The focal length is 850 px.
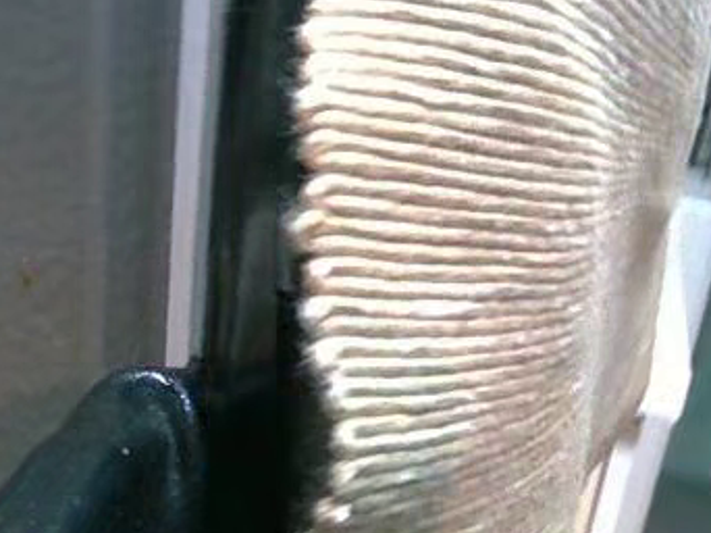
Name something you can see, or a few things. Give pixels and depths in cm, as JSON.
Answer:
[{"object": "woven beige cloth", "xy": [493, 309], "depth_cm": 8.0}]

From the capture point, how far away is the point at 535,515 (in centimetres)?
9.5

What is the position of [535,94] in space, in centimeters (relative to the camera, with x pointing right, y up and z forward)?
(1.6, 1.5, 7.7)

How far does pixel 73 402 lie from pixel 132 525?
3.5 centimetres

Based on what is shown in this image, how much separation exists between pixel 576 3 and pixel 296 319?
3.8 cm

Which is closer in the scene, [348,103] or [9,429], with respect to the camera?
[348,103]

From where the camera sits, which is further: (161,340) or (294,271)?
(161,340)

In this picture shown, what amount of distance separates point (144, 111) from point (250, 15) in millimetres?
25

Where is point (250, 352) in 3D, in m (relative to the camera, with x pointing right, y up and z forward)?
(-0.010, -0.008, 0.082)

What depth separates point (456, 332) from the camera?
7.8 centimetres

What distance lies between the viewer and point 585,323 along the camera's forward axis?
97mm

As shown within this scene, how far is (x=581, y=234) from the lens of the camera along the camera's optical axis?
8.7 cm

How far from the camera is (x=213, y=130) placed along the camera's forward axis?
0.267 ft

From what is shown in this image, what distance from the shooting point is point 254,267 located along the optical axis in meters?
0.079

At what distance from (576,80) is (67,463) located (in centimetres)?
5.7

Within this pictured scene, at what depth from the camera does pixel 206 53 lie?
0.277 feet

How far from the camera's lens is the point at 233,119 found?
0.254ft
